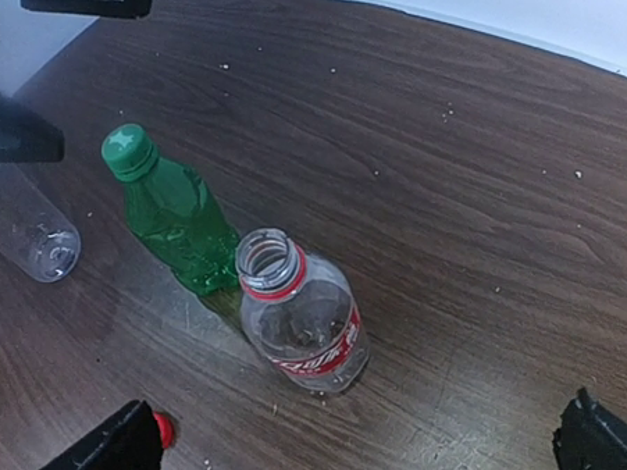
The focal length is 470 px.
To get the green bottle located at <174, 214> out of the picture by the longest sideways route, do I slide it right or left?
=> right
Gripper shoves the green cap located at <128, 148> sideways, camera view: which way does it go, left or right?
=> left
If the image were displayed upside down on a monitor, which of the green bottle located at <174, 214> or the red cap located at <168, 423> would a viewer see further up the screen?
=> the red cap
